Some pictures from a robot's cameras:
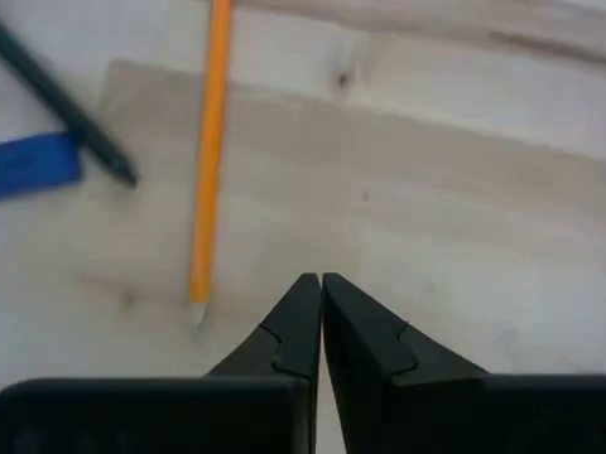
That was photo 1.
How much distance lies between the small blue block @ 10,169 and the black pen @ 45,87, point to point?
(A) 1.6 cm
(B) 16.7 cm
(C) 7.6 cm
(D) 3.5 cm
D
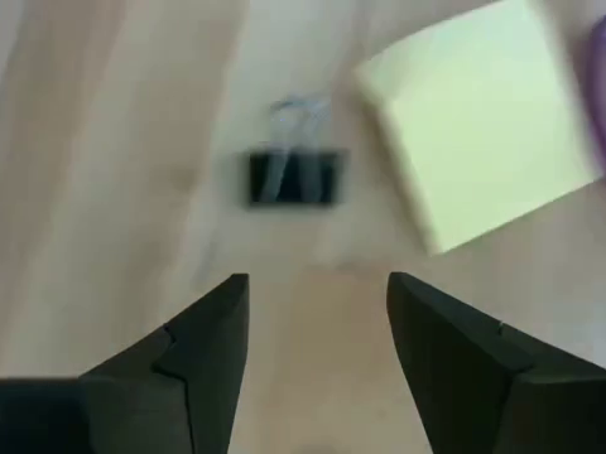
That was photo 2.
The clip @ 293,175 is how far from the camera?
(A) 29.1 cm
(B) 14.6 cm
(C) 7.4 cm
B
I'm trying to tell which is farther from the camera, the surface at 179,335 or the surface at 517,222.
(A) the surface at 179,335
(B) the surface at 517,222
B
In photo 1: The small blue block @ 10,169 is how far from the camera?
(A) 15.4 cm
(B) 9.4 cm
A
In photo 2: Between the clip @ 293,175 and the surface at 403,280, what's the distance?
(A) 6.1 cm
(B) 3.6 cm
A
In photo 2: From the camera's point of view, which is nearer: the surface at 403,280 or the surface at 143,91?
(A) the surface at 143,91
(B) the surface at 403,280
B
